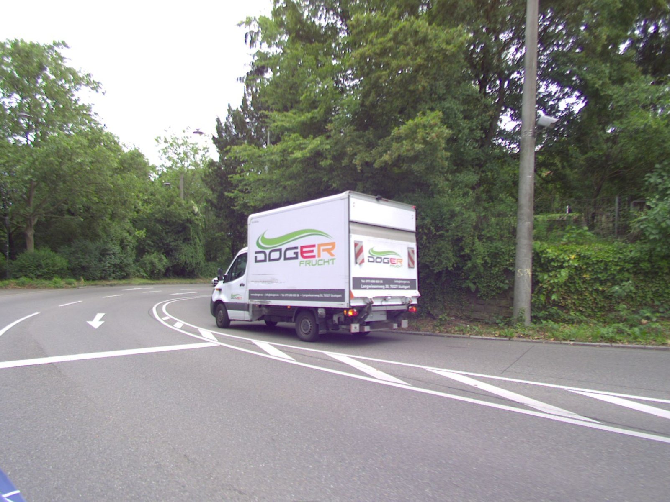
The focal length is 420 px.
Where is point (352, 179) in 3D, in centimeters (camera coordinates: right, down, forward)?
(52, -207, 1242)

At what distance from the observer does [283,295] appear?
9395mm

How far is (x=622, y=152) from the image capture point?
11.5m

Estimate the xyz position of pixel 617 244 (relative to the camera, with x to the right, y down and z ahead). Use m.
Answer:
(6.21, -0.14, 9.62)

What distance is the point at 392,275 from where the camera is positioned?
8.04 meters

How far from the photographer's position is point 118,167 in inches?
1180

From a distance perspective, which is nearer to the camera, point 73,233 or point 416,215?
point 416,215

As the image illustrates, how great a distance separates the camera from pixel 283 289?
946cm

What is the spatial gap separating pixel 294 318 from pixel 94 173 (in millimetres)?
26479

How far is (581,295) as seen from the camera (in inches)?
385

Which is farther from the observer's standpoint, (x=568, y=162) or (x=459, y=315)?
(x=568, y=162)

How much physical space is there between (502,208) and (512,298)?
2588 mm

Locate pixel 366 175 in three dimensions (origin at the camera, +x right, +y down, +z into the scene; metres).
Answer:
(0.92, -2.22, 12.59)

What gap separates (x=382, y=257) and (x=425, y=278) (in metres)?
1.52

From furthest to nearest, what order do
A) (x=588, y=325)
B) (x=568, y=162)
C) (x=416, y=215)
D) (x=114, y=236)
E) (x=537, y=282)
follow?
(x=114, y=236) > (x=568, y=162) > (x=537, y=282) > (x=588, y=325) > (x=416, y=215)

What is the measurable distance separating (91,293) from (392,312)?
26648 millimetres

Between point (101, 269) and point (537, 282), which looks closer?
point (537, 282)

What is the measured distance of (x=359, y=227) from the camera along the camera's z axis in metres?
8.04

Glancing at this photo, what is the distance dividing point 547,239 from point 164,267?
120 ft

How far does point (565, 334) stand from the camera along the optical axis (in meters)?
8.96

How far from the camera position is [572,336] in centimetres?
876

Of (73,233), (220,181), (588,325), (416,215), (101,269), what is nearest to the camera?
(416,215)

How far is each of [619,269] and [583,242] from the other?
1005 millimetres
